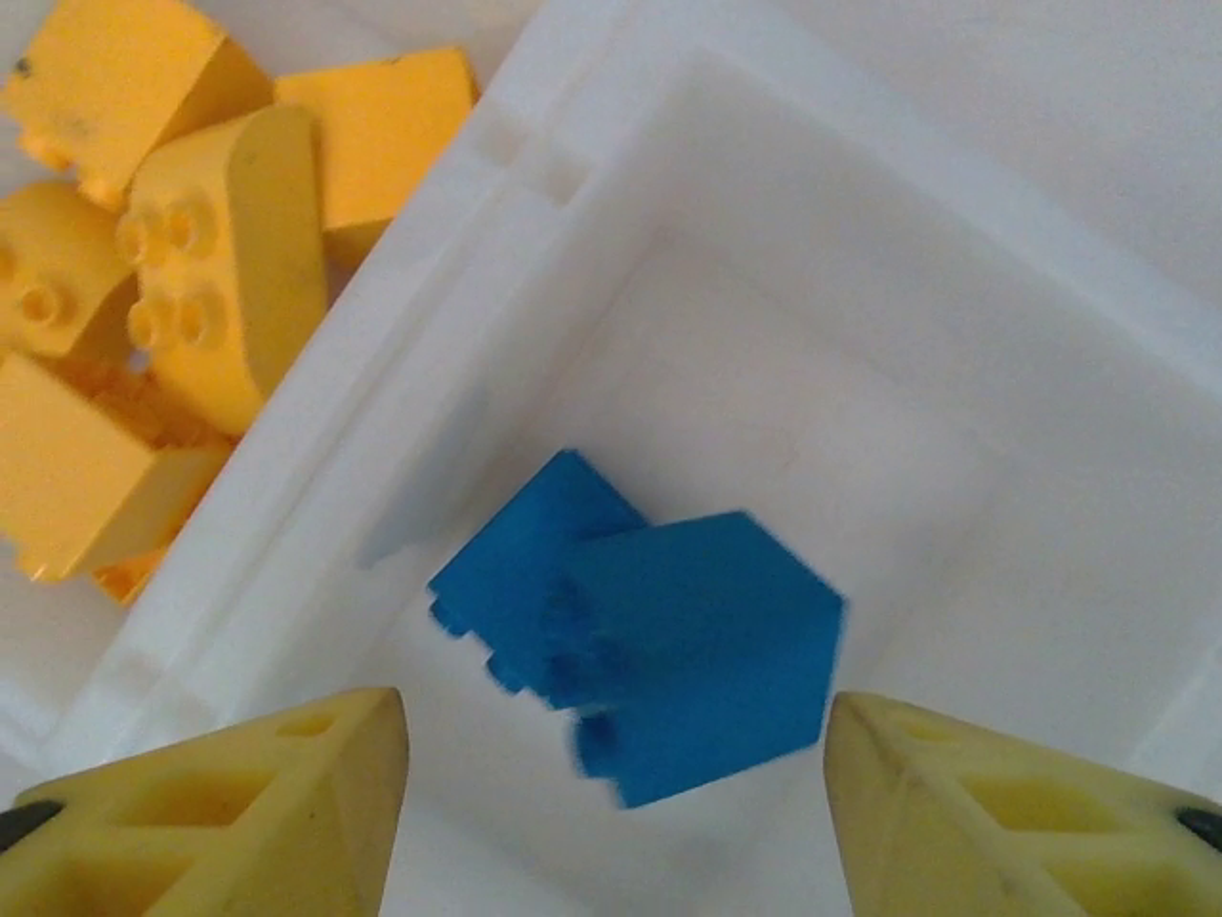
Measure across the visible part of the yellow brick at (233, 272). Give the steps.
Actual size: about 3.4 cm
Opposite edges: (138, 280), (325, 265)
Apparent size = sqrt((325 - 138)^2 + (280 - 265)^2) = 188 px
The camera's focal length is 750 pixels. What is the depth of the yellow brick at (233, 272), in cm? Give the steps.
Distance from the camera = focal length * actual size / apparent size = 750 * 3.4 / 188 = 13.6 cm
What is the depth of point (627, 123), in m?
0.10
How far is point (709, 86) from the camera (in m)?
0.10
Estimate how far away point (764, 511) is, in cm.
17.4
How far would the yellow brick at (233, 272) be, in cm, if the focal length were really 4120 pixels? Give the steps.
Distance from the camera = focal length * actual size / apparent size = 4120 * 3.4 / 188 = 74.5 cm
